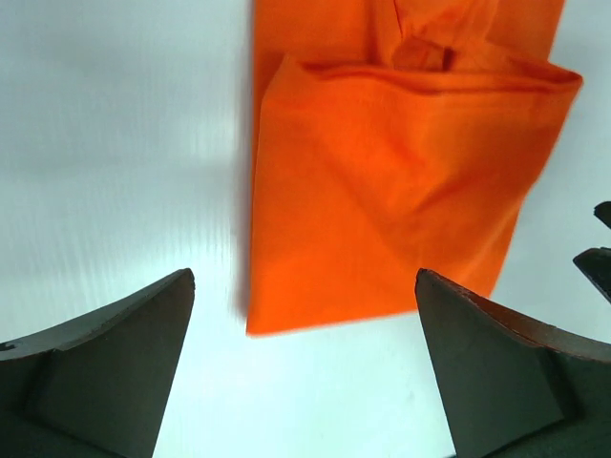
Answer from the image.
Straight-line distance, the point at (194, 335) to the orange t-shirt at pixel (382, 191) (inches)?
6.2 in
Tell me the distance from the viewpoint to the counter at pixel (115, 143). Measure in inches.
7.6 in
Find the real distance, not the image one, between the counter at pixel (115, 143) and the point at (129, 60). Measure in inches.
1.6 in
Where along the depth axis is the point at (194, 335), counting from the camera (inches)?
9.8 in
